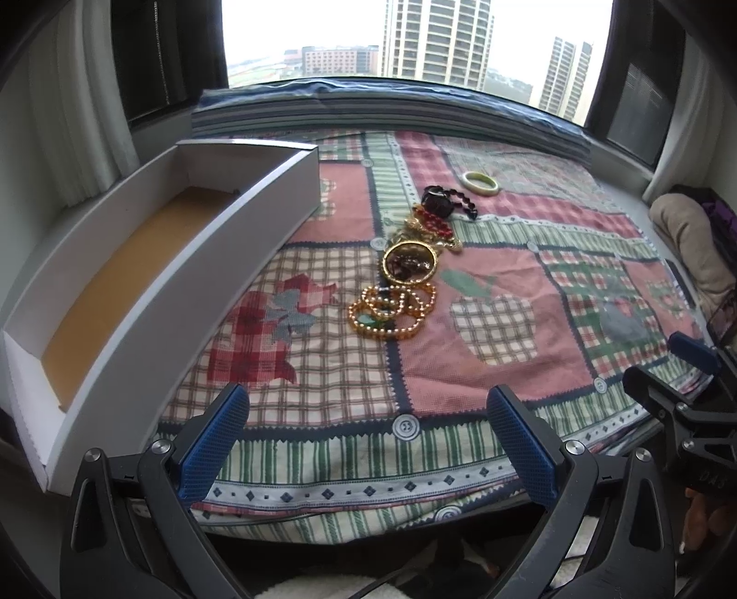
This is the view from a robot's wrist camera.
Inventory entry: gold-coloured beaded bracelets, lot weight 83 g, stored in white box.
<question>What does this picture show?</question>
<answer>Two-fingered grippers face a patchwork cloth by a window, with a pile of beaded jewellery and bangles on it and an open white box to the left.</answer>
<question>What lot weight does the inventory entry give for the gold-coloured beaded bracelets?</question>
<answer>The entry gives a lot weight of 83 g.</answer>
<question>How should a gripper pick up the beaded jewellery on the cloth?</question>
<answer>Gently, without snagging the strands</answer>
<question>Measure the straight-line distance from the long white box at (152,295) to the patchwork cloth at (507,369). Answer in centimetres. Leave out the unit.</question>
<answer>33.5</answer>
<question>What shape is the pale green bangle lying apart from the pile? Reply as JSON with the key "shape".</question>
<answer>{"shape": "ring"}</answer>
